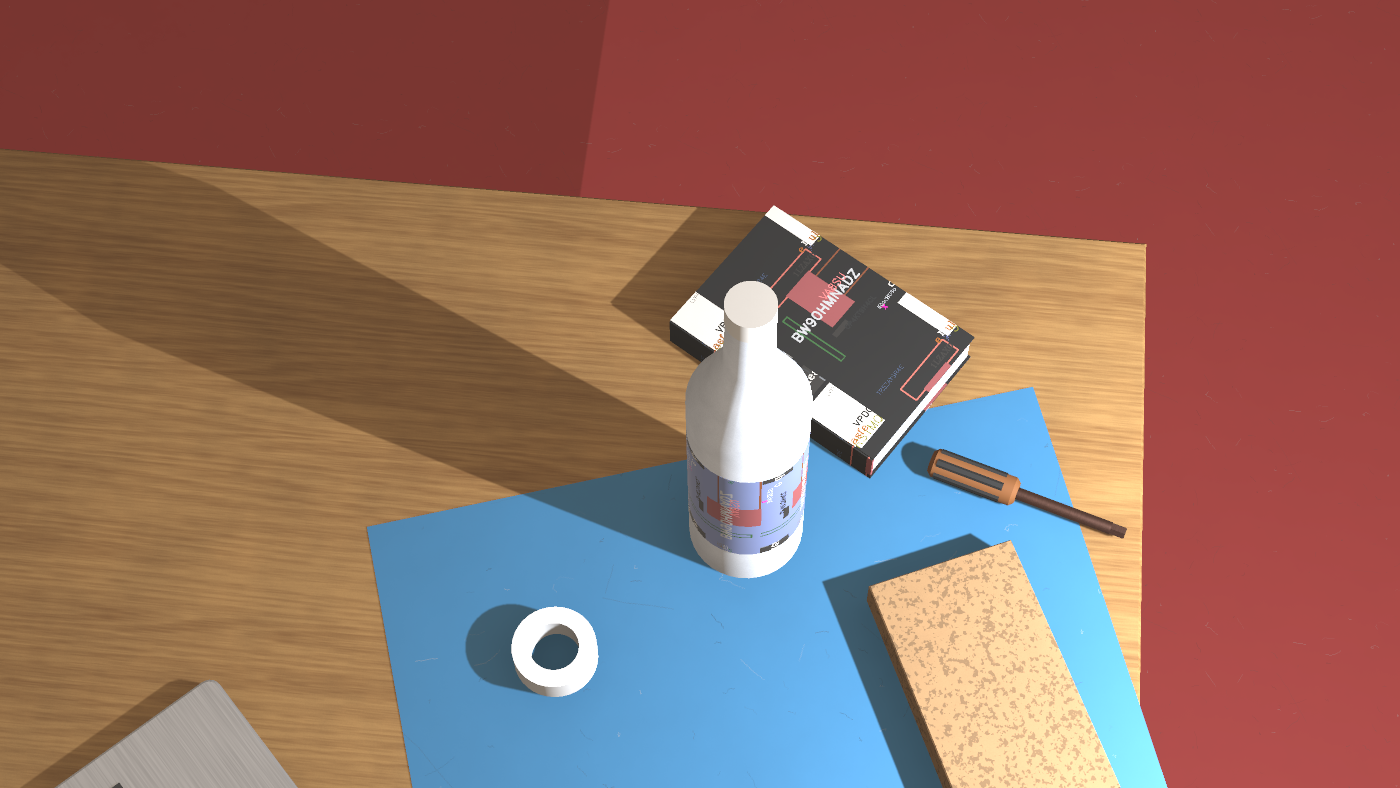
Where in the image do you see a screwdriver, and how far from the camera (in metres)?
(1006, 489), 1.486 metres

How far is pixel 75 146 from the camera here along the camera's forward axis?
2636 millimetres

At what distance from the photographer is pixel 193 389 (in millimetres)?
1549

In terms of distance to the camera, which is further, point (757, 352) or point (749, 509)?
point (749, 509)

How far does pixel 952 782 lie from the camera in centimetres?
138.8

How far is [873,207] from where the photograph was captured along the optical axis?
2588 millimetres

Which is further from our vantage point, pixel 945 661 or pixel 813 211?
pixel 813 211

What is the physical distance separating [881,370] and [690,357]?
13.6 centimetres

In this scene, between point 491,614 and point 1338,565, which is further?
point 1338,565

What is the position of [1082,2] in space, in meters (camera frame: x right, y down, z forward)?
(0.466, -0.477, 2.719)

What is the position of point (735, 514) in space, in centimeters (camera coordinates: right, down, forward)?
(2.2, 7.5, 139.0)

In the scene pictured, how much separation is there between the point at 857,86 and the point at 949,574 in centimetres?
130.7

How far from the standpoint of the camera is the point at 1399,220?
257.3 cm

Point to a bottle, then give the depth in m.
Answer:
(747, 442), 1.308 m

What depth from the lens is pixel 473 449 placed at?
5.006 feet

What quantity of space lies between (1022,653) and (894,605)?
0.285ft

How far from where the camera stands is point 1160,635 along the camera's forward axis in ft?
7.69

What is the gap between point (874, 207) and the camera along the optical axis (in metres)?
2.59

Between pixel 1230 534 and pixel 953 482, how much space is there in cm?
98.9
